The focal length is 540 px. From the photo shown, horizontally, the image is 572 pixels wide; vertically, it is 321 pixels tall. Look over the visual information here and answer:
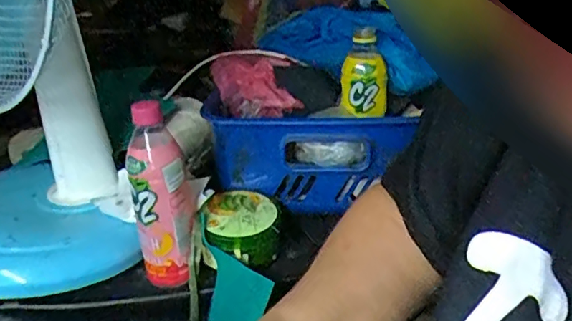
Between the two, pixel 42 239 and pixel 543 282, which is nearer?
pixel 543 282

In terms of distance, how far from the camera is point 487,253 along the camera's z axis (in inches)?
8.68

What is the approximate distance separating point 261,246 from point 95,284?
0.632 ft

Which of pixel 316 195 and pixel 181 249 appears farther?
pixel 316 195

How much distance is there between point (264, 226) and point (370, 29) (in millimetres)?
285

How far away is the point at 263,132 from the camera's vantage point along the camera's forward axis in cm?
64.8

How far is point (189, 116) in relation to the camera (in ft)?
2.548

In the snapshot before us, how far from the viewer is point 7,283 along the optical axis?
1.903ft

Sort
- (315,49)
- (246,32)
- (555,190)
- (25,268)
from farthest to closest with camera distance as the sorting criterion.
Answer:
(246,32) → (315,49) → (25,268) → (555,190)

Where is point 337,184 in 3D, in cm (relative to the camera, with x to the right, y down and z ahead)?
(6.5, 3.0, 67.6)

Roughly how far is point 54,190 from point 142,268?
169 mm

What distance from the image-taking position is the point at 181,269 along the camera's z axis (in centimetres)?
60.5

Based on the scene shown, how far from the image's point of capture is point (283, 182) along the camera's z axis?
2.252ft

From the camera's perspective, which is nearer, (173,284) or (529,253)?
(529,253)

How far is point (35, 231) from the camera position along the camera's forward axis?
2.023ft

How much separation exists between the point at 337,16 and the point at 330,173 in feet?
0.830

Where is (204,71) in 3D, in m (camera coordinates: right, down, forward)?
(-0.126, -0.138, 0.835)

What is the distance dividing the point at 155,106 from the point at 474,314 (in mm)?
399

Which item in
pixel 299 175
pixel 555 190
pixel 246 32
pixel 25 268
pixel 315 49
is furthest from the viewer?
pixel 246 32

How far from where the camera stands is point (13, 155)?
0.912m

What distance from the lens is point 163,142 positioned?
0.549m

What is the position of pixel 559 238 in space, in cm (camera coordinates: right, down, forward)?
(9.9, 2.8, 19.6)

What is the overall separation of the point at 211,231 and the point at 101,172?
11.88 inches
